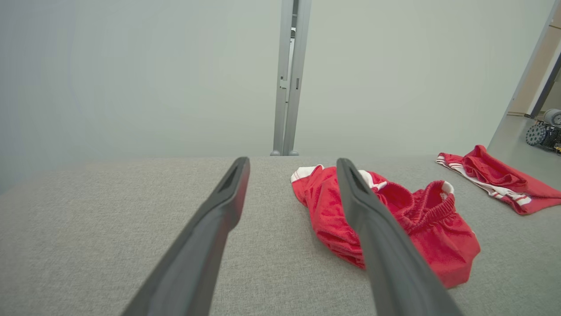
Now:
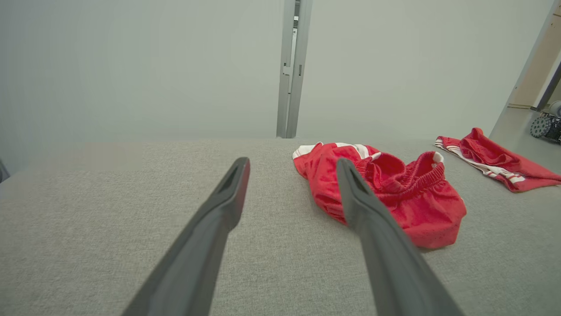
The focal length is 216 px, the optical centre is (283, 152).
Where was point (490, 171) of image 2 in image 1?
[495, 192]
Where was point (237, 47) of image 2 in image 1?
[233, 61]
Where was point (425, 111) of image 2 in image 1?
[424, 123]
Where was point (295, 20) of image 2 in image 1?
[293, 30]
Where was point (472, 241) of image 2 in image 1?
[484, 276]
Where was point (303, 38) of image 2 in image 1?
[301, 48]
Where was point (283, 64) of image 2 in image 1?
[280, 77]
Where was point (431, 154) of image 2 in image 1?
[440, 183]
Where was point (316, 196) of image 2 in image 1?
[317, 232]
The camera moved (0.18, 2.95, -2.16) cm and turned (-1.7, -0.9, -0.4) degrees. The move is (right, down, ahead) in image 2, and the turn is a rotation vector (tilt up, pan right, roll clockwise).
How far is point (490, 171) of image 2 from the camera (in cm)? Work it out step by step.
In image 1: (495, 192)
Lens distortion: too large to triangulate
Depth ≈ 41.4 cm
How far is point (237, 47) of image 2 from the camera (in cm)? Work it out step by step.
In image 1: (233, 61)
Lens distortion: small
Corrected for the turn = (233, 61) rotated by (1.7, 0.9, 0.4) degrees = (237, 53)
Disparity in y = 53 - 47 = 6 px, too small to triangulate
Depth ≈ 66.9 cm
